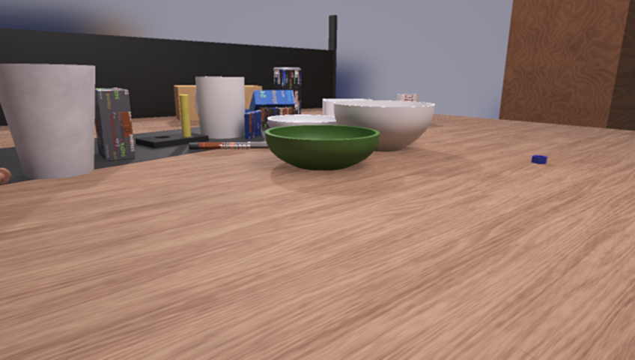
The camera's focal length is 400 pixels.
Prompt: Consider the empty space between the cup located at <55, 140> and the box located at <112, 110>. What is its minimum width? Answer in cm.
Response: 1.7 cm

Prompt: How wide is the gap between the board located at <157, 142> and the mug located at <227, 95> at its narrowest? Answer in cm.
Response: 1.8 cm

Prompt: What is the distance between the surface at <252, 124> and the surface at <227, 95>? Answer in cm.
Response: 6.2 cm

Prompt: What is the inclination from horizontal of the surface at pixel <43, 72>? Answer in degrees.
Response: 83°

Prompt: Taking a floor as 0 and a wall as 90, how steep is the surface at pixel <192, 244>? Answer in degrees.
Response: 0°

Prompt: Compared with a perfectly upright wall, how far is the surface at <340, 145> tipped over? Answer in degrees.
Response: 5°

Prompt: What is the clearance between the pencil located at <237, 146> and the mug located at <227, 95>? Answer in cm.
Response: 9.7 cm

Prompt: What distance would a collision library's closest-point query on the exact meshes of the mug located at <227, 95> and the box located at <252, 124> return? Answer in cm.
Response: 1.5 cm

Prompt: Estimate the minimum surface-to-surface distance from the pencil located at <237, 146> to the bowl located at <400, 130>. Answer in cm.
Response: 7.5 cm

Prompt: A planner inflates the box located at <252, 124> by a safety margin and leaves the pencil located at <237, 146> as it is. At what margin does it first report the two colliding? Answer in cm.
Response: 8.4 cm

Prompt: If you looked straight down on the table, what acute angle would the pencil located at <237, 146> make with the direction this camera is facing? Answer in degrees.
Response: 85°

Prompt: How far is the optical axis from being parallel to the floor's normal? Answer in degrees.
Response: 76°

